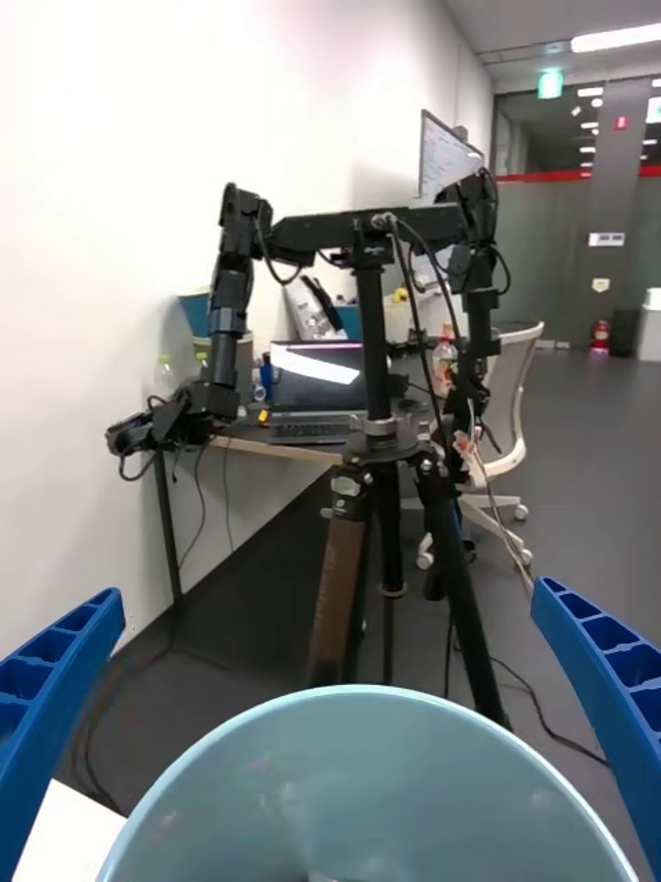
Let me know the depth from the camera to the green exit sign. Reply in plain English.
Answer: In camera coordinates, the green exit sign has a depth of 528 centimeters.
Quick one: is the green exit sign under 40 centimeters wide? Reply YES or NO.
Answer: YES.
